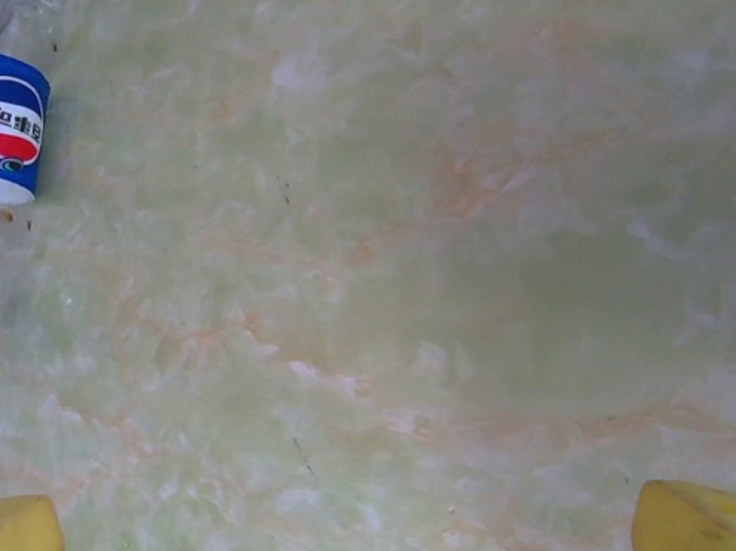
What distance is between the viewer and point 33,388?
32.9 centimetres

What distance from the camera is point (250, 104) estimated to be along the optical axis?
0.299m

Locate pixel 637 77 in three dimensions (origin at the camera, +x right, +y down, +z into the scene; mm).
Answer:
(98, -72, 217)

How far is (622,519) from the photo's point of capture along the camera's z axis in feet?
0.622

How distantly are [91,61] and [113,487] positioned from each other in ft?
0.879

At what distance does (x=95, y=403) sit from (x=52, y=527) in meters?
0.237

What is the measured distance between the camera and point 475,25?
0.251 m

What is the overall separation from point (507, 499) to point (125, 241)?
0.240 metres

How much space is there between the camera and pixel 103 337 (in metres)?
0.312

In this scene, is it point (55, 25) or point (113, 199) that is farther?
point (55, 25)

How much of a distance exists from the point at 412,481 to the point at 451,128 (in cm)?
14.4

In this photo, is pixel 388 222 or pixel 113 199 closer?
pixel 388 222

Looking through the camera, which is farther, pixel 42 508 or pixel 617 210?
pixel 617 210

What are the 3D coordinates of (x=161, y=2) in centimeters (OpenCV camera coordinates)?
(-12.7, -16.7, 34.9)

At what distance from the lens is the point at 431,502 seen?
0.217 metres

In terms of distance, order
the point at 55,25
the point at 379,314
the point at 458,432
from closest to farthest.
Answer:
1. the point at 458,432
2. the point at 379,314
3. the point at 55,25

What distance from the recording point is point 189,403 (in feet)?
0.906

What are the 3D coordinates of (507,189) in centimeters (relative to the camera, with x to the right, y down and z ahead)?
(5.4, -3.3, 23.0)

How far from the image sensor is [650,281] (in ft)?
0.661

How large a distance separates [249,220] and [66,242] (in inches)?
5.50

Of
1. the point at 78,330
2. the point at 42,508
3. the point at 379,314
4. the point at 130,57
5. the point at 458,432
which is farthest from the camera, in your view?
the point at 130,57

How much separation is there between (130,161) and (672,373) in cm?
29.4

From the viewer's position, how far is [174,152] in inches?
12.49
